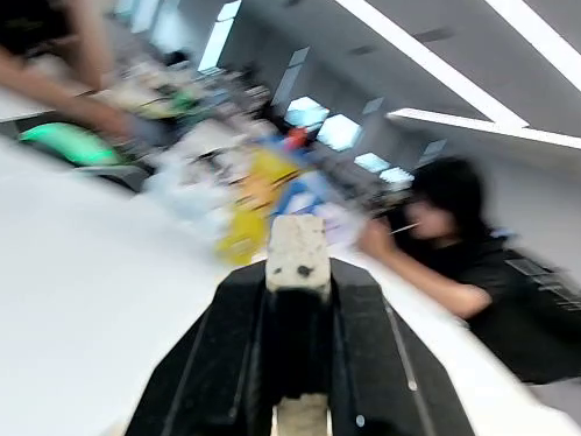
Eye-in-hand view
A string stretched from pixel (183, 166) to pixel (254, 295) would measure 637 mm.
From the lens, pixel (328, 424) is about 78 mm away.
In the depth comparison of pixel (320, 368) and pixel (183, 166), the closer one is pixel (320, 368).
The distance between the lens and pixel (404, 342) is 61 mm.
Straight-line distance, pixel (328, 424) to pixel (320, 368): 18 mm.
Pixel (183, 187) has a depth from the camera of 666 mm.
